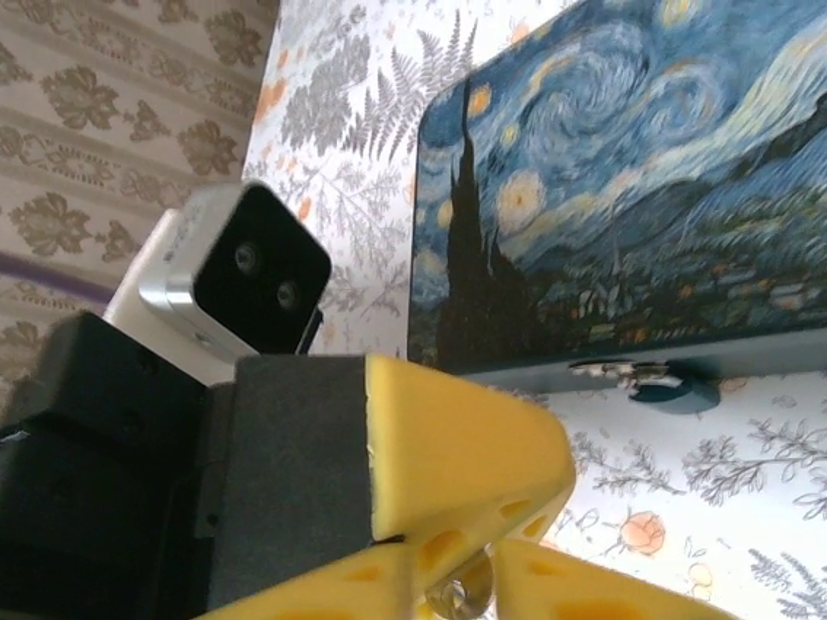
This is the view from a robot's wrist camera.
forward reach from the gripper tips to the padlock at [678, 387]:
0.104 meters.
lateral gap from the fingertips to the padlock at [678, 387]:
0.081 meters to the right.
Fingers up or down in cam image for the box at [661, 175]:
Up.
